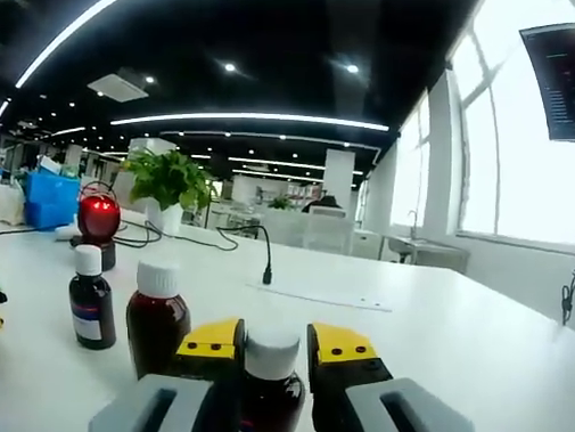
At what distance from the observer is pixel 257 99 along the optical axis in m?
3.660

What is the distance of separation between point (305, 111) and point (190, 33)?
2340 millimetres

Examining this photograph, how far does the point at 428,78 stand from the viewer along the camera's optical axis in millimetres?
2380

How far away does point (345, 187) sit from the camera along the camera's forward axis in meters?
5.020

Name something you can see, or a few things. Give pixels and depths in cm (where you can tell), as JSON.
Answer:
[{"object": "dark brown medicine bottle", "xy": [271, 396], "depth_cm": 9.9}, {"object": "green plant", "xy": [170, 177], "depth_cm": 75.9}, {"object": "blue bin", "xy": [51, 200]}, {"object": "scanner", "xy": [98, 220], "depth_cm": 32.2}, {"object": "counter", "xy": [456, 348], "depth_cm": 24.8}]

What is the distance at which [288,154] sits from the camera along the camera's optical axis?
5.190 m

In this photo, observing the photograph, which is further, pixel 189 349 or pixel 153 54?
pixel 153 54

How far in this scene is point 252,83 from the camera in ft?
10.563

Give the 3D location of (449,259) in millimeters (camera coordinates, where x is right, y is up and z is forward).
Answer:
(1245, -344, 1531)

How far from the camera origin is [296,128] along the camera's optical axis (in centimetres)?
467.3

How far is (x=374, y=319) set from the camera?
1.199 feet

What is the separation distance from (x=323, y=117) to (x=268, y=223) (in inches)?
128.31

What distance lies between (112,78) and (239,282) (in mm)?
4079

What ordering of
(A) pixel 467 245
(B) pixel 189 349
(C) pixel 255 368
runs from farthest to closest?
(A) pixel 467 245, (C) pixel 255 368, (B) pixel 189 349

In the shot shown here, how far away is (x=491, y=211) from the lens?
4.316 feet

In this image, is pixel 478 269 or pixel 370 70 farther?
pixel 370 70

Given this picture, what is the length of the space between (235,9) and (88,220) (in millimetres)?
2685

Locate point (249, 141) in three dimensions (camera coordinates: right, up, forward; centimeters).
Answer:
(-83.6, 164.7, 513.8)
